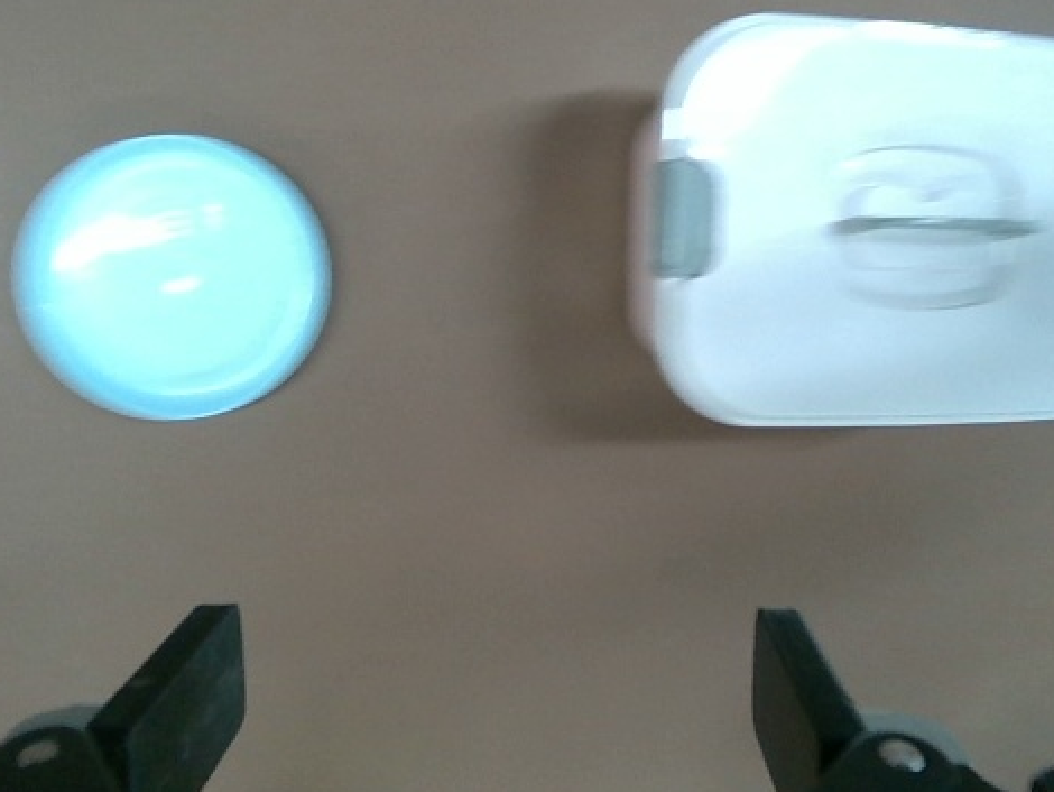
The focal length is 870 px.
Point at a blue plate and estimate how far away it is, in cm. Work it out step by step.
Location: (173, 261)
Edge pixels: (14, 277), (330, 277)
Size in pixels = 330 - 14 = 316 px
Physical size ≈ 19.6 cm
Depth = focal length · physical size / size in pixels = 870 · 19.6 / 316 = 54.0 cm
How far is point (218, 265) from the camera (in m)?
0.578
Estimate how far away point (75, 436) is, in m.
0.574
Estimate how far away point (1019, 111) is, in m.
0.531
